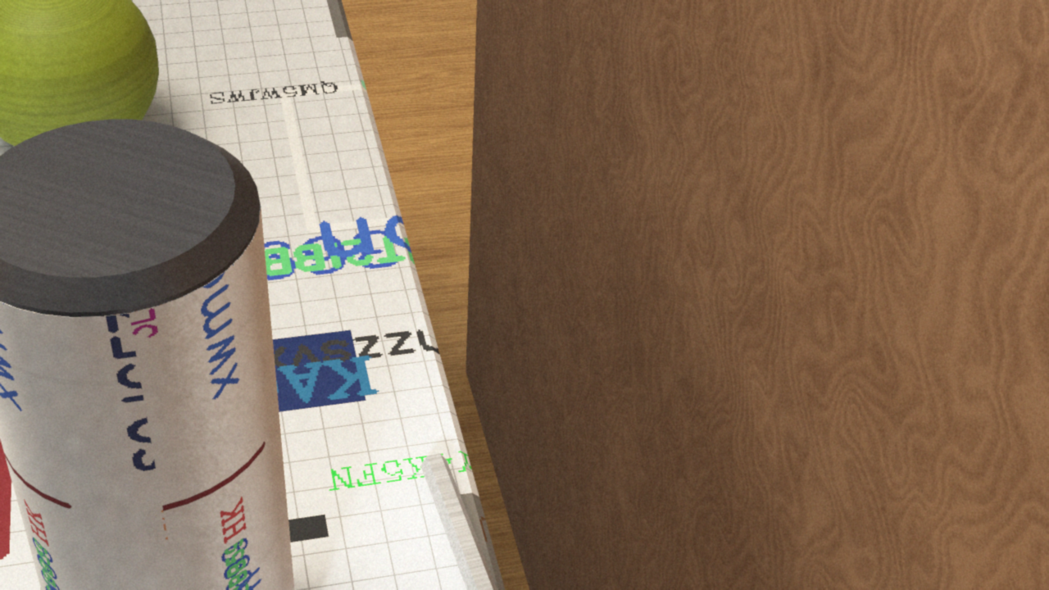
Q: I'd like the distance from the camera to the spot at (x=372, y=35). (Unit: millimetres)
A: 1748
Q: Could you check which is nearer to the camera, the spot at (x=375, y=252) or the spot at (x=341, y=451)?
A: spot at (x=341, y=451)
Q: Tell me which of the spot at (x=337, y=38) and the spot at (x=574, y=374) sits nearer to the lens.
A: spot at (x=337, y=38)
